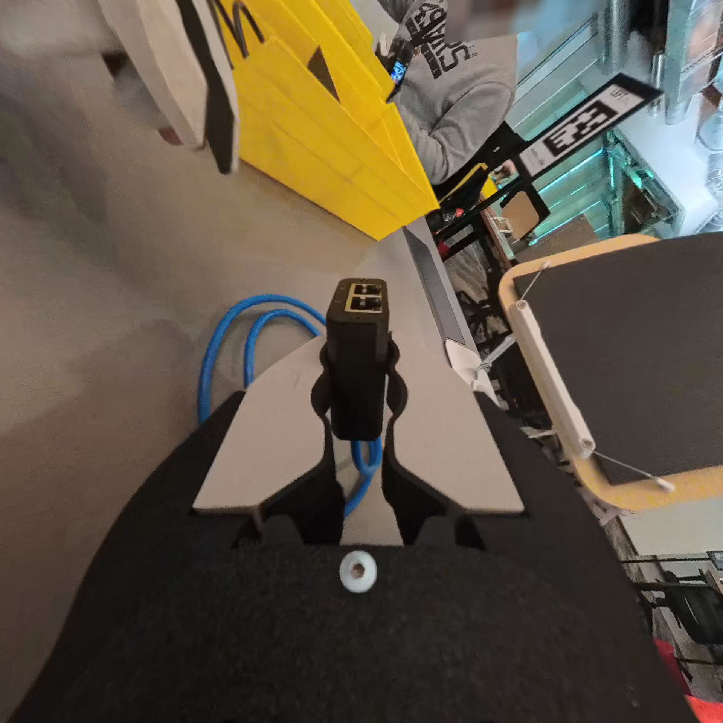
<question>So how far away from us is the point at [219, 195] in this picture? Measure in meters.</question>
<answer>Looks like 0.261m.</answer>
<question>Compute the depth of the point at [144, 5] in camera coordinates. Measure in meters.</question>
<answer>Close to 0.094m.</answer>
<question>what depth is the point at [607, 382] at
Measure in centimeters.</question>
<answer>I'd estimate 37.2cm.</answer>
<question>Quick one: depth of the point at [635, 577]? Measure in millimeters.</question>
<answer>4206mm.</answer>
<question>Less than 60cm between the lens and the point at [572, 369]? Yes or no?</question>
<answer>Yes</answer>
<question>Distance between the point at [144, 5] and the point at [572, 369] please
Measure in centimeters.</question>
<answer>Close to 45.8cm.</answer>
